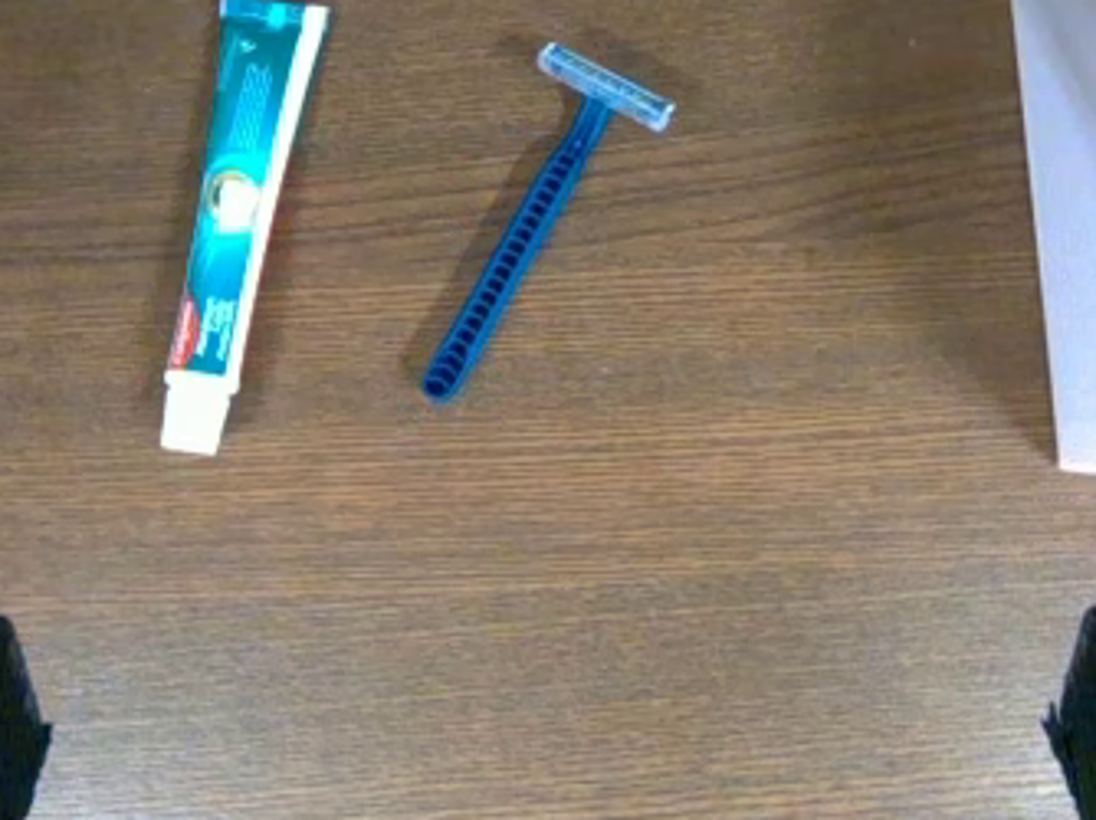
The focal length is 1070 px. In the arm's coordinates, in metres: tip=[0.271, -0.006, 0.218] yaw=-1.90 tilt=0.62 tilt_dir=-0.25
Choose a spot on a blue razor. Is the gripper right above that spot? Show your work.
Blue razor: pixel (608, 93)
Going straight down, the gripper lands at: (594, 533)
Gap right in the picture ≈ 0.005 m
Gap up in the picture ≈ 0.132 m
Picture right, in the arm's axes = (cos(yaw), sin(yaw)) = (cos(-1.90), sin(-1.90)) = (-0.323, -0.946)
Picture up, in the arm's axes = (-sin(yaw), cos(yaw)) = (0.946, -0.323)
Move = gap right × picture right + gap up × picture up = 0.005 × (-0.323, -0.946) + 0.132 × (0.946, -0.323) = (0.123, -0.047) m
Target = tip + move = (0.271, -0.006) + (0.123, -0.047) = (0.394, -0.053) m
Distance to move = √(0.123² + (-0.047)²) = 0.132 m
Lined up (within 0.02 m)? 0.132 ≥ 0.02, so no
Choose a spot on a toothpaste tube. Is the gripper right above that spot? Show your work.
Toothpaste tube: pixel (274, 31)
Going straight down, the gripper lands at: (594, 533)
Gap right in the picture ≈ -0.102 m
Gap up in the picture ≈ 0.155 m
Picture right, in the arm's axes = (cos(yaw), sin(yaw)) = (cos(-1.90), sin(-1.90)) = (-0.323, -0.946)
Picture up, in the arm's axes = (-sin(yaw), cos(yaw)) = (0.946, -0.323)
Move = gap right × picture right + gap up × picture up = -0.102 × (-0.323, -0.946) + 0.155 × (0.946, -0.323) = (0.180, 0.046) m
Target = tip + move = (0.271, -0.006) + (0.180, 0.046) = (0.451, 0.040) m
Distance to move = √(0.180² + 0.046²) = 0.186 m
Lined up (within 0.02 m)? 0.186 ≥ 0.02, so no
